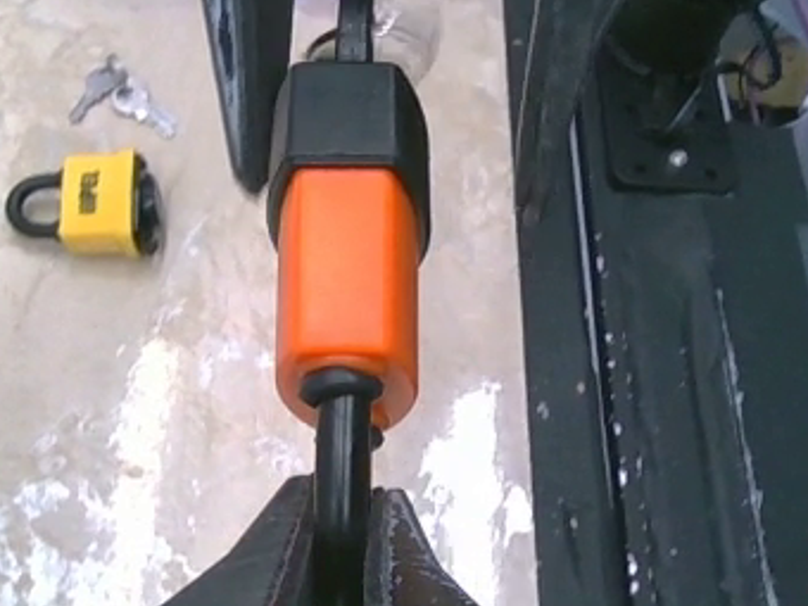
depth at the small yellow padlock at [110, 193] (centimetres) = 42.1
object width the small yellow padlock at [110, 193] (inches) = 1.8
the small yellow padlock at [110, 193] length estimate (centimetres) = 7.3
